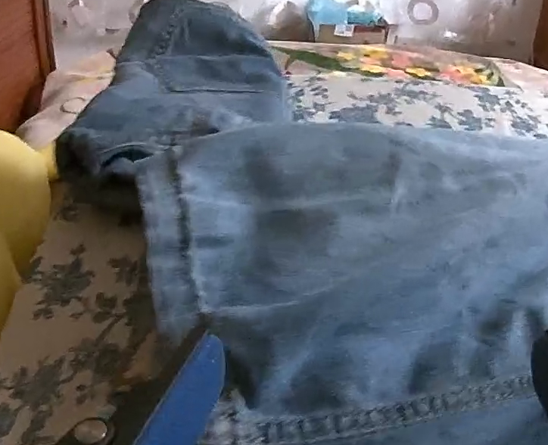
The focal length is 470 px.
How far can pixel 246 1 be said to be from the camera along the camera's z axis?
1.85 metres

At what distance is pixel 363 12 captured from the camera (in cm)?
186.3

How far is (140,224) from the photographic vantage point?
0.941 ft

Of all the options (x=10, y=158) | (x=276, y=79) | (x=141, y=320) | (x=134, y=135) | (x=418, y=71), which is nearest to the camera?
(x=141, y=320)

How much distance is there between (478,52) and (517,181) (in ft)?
6.80

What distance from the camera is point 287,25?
6.335ft

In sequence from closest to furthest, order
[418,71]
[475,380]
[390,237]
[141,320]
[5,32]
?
[475,380]
[390,237]
[141,320]
[5,32]
[418,71]

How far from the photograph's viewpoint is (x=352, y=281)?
19.0 centimetres

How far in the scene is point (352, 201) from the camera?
21.1 centimetres

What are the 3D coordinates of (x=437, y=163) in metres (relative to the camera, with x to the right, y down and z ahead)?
(0.083, -0.030, 0.229)

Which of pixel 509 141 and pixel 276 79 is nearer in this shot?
pixel 509 141

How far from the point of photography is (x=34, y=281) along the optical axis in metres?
0.25

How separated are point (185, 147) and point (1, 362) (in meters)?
0.14

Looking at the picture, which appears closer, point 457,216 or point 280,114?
point 457,216

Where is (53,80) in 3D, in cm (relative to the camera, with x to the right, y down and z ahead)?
(-53.9, -32.4, 99.1)

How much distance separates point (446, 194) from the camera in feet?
0.72

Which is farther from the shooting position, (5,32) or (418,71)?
(418,71)

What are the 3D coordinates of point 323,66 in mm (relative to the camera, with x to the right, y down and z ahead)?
(123, -422, 1216)

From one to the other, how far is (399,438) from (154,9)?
429mm

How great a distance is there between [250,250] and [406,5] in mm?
2020

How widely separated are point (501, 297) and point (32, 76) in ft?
3.77

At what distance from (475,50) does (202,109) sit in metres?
2.06

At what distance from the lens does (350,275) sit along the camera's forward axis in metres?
0.19
